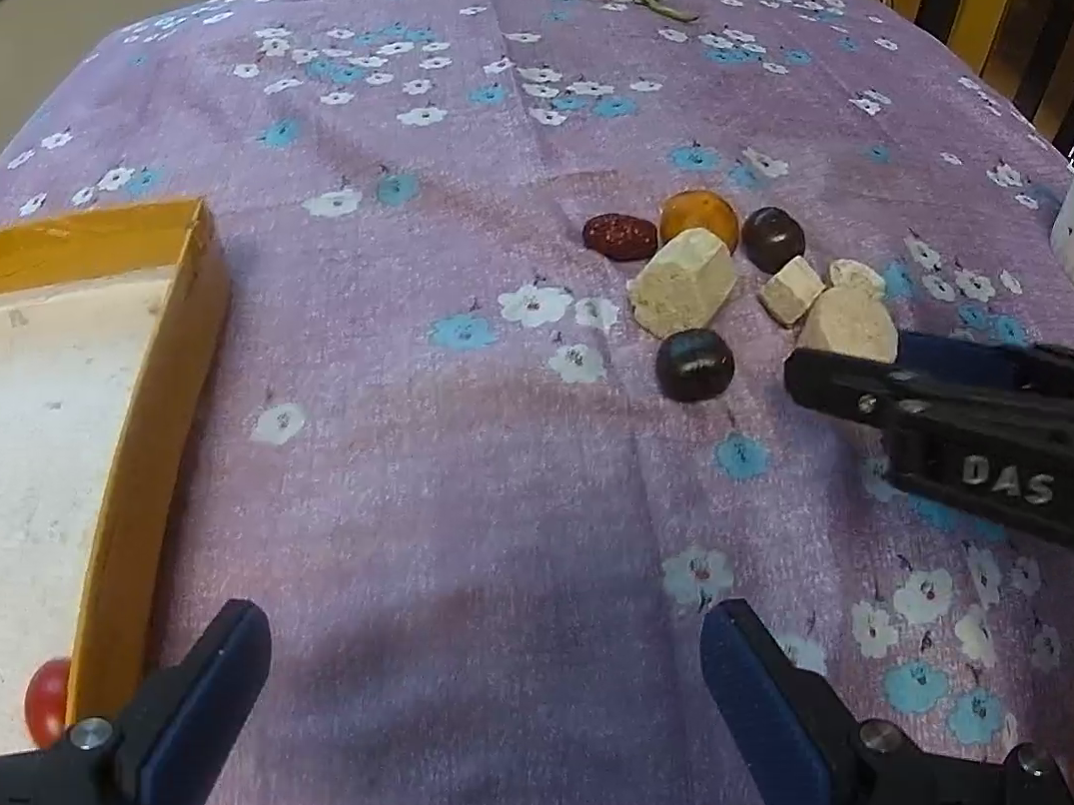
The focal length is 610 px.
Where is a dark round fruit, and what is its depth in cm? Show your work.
Location: (694, 365)
Opposite edges: (688, 330), (700, 401)
Size in pixels = sqrt((700 - 688)^2 + (401 - 330)^2) = 72 px
Physical size ≈ 2.3 cm
Depth = focal length * physical size / size in pixels = 610 * 2.3 / 72 = 19.5 cm
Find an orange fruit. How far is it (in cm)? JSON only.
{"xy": [705, 211], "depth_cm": 21.1}
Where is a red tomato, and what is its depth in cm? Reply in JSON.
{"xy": [45, 693], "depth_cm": 12.5}
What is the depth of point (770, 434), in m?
0.189
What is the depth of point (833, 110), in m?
0.314
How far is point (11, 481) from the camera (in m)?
0.186
